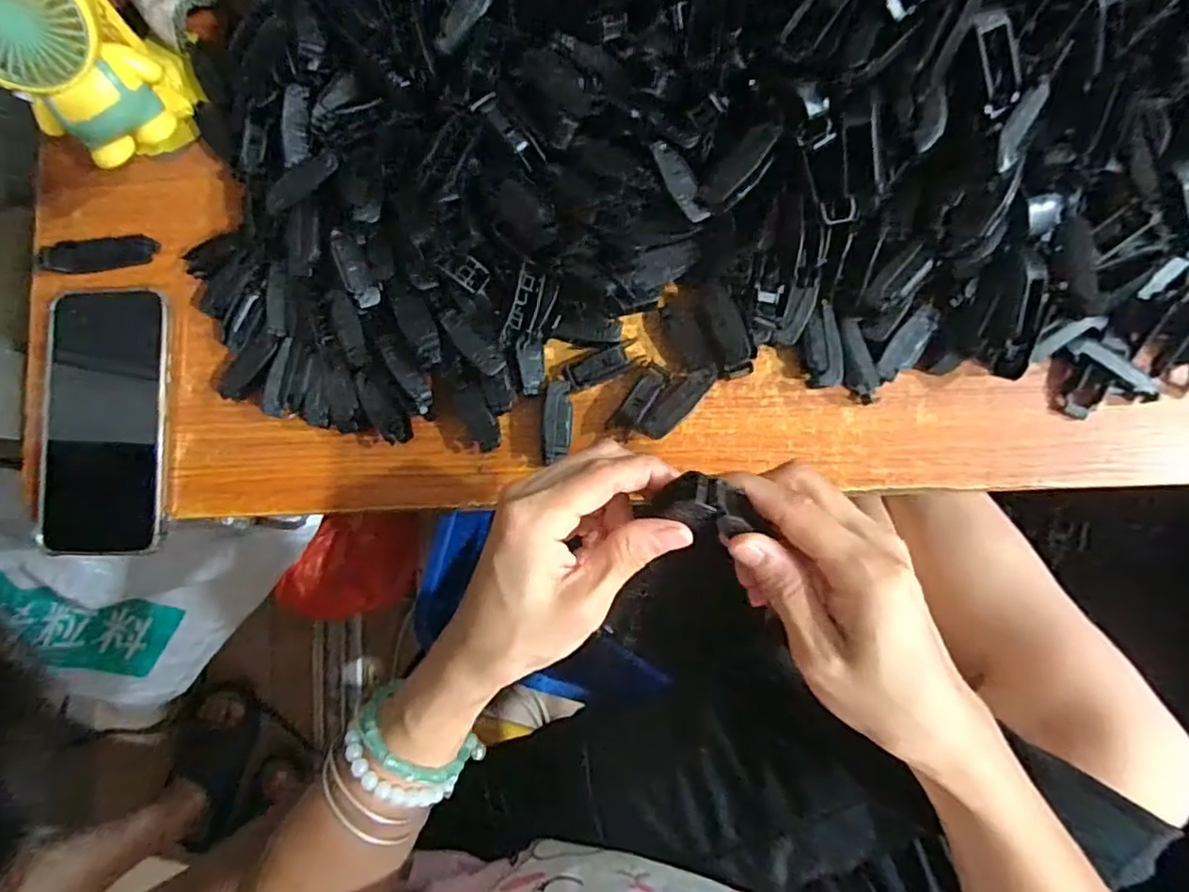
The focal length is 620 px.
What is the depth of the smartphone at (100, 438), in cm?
39.5
